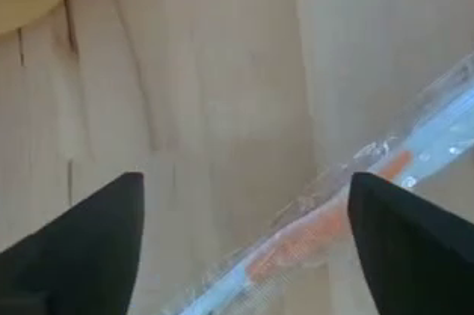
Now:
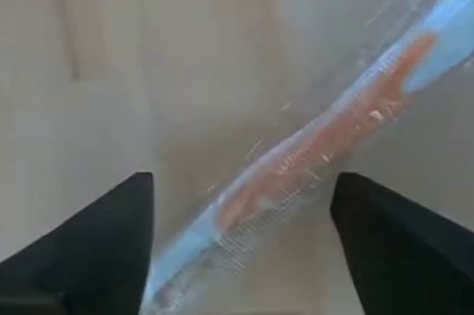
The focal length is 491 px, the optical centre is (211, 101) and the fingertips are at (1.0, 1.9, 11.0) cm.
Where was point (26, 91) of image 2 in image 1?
[114, 152]
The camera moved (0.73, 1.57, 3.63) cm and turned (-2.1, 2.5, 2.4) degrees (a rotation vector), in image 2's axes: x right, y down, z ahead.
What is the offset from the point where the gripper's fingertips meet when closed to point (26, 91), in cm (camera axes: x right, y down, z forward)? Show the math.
Match in image 1: (114, 152)
Lens distortion: small
Without the rotation = (114, 152) rotated by (2.1, -2.5, -2.4) degrees = (94, 139)
Disparity in x = 94 − 26 = 68 px
Pixels from centre = 94 − 211 = -117 px
Depth = (focal length × move right − pixels from centre × move ahead) / disparity = (491 × 0.73 − (-117) × 3.63) / 68 = (358.43 − (-424.71)) / 68 = 783.14 / 68 = 11.5 cm
Right of the camera = (x − centre x) × depth / focal length = (26 − 211) × 11.5 / 491 = -4.3 cm
Down from the camera = (y − centre y) × depth / focal length = (91 − 101) × 11.5 / 491 = -0.2 cm
Offset = (right, down, depth) − fingertips = (-4.3, -0.2, 11.5) − (1.0, 1.9, 11.0) = (-5.3, -2.1, 0.5) cm
Between the fingers? no
